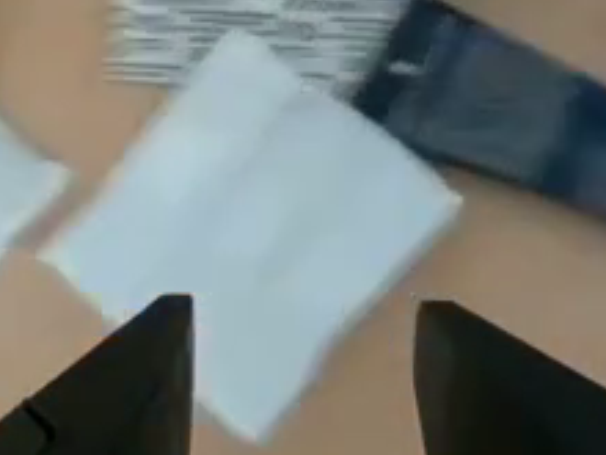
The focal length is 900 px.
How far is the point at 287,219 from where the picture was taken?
0.826 ft

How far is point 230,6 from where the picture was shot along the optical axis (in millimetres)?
258

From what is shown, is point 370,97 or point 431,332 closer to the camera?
point 431,332

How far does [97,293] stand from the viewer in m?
0.254

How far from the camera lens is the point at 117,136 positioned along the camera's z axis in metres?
0.259

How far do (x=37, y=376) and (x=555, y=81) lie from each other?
0.542 ft

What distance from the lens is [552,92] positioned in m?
0.238

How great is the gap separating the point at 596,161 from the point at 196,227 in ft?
0.352

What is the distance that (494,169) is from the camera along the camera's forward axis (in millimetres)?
240

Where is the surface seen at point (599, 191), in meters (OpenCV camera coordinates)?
(0.074, -0.009, 0.232)

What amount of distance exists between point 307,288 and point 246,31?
76mm

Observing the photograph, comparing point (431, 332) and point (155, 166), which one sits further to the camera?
point (155, 166)

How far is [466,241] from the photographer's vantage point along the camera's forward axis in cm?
25.3

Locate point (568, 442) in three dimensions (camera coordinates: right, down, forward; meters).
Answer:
(0.020, 0.017, 0.072)

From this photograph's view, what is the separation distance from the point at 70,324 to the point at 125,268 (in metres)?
0.023

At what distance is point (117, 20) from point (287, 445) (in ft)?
0.435

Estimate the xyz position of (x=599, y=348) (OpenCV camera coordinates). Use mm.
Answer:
(79, 32, 250)

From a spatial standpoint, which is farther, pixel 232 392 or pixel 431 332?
pixel 232 392

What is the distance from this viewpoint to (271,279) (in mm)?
251

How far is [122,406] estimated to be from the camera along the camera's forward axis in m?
0.075

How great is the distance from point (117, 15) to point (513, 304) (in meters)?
0.141
